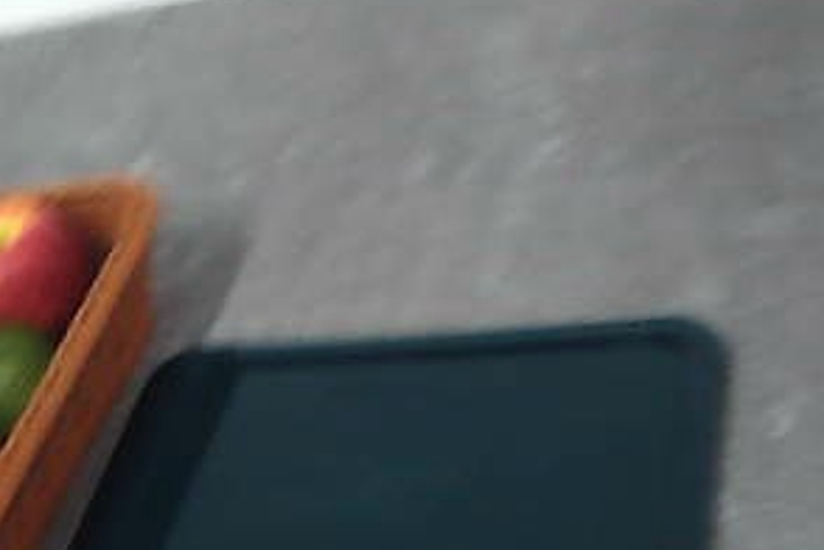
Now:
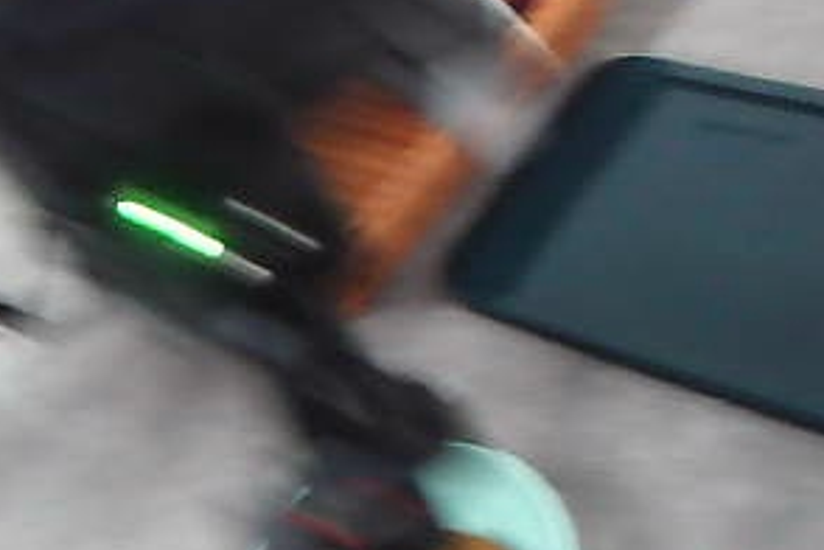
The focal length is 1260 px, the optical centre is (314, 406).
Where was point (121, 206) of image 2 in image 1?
moved
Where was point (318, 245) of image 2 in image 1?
moved
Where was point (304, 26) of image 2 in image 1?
moved
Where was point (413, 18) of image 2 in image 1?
moved
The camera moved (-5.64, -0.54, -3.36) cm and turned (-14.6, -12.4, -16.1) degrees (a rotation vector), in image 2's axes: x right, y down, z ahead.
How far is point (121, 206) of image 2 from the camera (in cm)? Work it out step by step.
Match in image 1: it moved, so can't triangulate
Depth by eye ≈ 34.0 cm
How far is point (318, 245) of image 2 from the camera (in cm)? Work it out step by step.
Match in image 1: it moved, so can't triangulate
Depth by eye ≈ 36.7 cm
